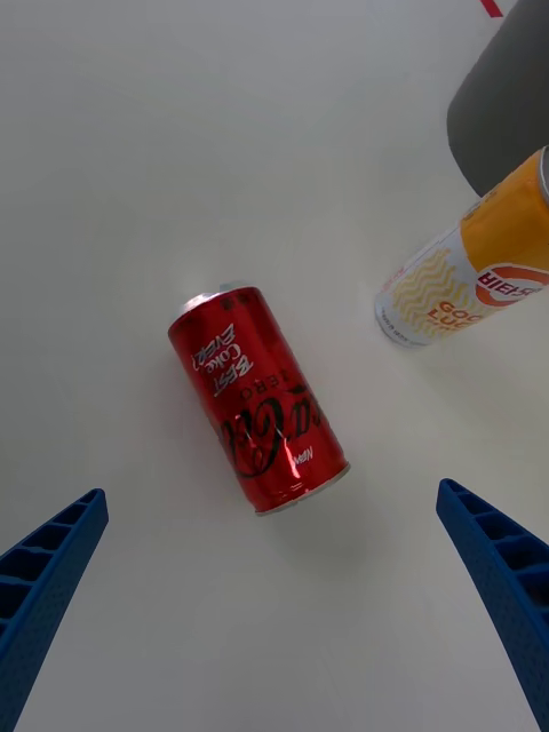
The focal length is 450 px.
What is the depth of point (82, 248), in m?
0.249
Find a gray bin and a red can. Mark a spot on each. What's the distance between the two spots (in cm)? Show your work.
Gray bin: pixel (502, 102), depth ≈ 30.9 cm
Red can: pixel (257, 413), depth ≈ 20.0 cm
Gap in the image plane ≈ 26.4 cm
Depth gap = 30.9 − 20.0 = 10.9 cm
Straight-line distance = √(gap in the image plane² + depth gap²) = √(26.4² + 10.9²) = 28.6 cm
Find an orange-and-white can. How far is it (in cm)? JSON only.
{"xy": [469, 269], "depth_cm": 21.1}
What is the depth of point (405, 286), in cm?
25.7
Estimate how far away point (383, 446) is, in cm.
27.1
